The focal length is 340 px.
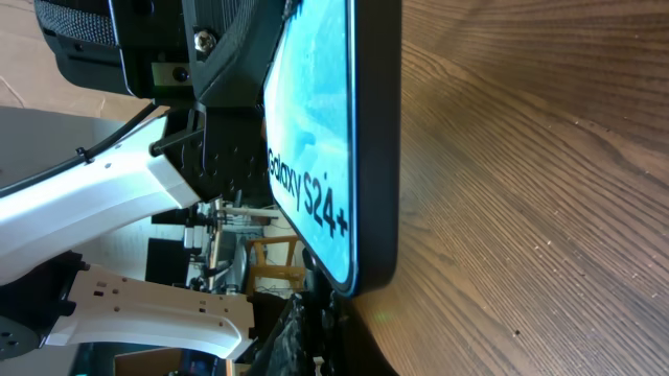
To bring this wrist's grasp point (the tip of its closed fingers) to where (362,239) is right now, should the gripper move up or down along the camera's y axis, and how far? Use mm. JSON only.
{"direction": "up", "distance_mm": 27}

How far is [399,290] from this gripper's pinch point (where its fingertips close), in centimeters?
33.4

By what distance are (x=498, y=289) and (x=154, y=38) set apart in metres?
0.29

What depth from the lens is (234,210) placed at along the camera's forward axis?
258.2 centimetres

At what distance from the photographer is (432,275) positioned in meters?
0.36

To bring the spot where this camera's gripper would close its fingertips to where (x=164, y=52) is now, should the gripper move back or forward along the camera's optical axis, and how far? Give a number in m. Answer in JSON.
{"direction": "forward", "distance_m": 0.033}

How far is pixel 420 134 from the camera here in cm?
39.8

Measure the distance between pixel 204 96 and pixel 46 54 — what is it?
27.79 inches

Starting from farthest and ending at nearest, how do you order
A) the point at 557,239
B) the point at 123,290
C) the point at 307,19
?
the point at 123,290
the point at 557,239
the point at 307,19

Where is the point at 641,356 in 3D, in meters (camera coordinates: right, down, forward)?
(0.177, 0.097, 0.193)

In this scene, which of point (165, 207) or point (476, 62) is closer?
point (165, 207)

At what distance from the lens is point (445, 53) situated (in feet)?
1.21

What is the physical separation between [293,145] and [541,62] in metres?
0.27

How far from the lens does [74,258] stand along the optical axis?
1.058 feet

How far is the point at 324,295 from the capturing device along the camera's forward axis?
0.289 ft

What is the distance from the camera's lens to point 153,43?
0.406ft

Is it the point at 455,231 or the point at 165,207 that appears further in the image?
the point at 455,231

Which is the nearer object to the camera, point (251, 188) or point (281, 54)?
point (281, 54)

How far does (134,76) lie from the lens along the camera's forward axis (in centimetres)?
12.8

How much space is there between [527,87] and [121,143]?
12.54 inches

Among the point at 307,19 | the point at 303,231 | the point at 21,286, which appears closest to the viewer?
the point at 307,19

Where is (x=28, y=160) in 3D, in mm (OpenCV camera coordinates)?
(-2302, -198, 2551)

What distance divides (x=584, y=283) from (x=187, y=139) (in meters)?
0.28

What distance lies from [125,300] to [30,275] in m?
0.08

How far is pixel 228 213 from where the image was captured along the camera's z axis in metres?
2.55

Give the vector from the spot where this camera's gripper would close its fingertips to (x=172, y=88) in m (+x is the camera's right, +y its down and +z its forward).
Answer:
(-0.064, -0.074, 0.041)

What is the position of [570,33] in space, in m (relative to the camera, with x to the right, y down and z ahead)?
(0.175, -0.112, 0.247)
